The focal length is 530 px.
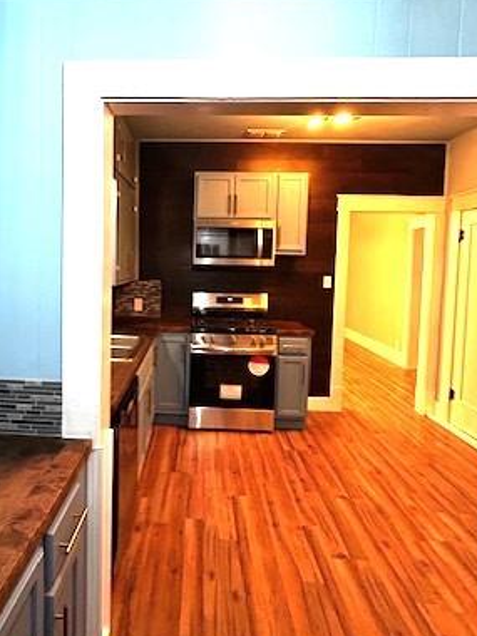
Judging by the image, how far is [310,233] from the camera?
509cm

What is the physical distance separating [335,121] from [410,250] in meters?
3.73

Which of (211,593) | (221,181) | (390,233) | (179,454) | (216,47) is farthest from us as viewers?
(390,233)

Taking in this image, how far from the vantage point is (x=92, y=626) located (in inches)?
68.9

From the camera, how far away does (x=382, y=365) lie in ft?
25.4

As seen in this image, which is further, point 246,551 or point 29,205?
point 246,551

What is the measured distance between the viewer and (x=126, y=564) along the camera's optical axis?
8.19 ft

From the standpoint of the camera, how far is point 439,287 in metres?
5.22

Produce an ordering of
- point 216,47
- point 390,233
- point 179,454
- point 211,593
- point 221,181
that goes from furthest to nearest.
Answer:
point 390,233, point 221,181, point 179,454, point 211,593, point 216,47

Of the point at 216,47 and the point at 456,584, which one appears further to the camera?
the point at 456,584

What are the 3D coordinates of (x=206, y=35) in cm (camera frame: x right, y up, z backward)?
(-10, 87, -158)

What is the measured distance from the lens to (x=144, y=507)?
122 inches

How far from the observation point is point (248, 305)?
5.09m

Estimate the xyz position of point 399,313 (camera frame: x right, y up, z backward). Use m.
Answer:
(2.26, 0.09, -7.92)

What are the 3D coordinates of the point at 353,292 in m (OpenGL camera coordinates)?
(1.93, 0.47, -9.36)

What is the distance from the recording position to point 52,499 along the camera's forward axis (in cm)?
128

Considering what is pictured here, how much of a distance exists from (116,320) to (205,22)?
3169mm

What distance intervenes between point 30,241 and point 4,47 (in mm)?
617

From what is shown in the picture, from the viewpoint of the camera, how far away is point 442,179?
5.09 m

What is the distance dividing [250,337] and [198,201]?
4.47 feet

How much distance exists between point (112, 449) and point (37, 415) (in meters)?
0.39

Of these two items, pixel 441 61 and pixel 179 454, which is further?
pixel 179 454

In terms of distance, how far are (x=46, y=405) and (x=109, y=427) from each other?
26cm
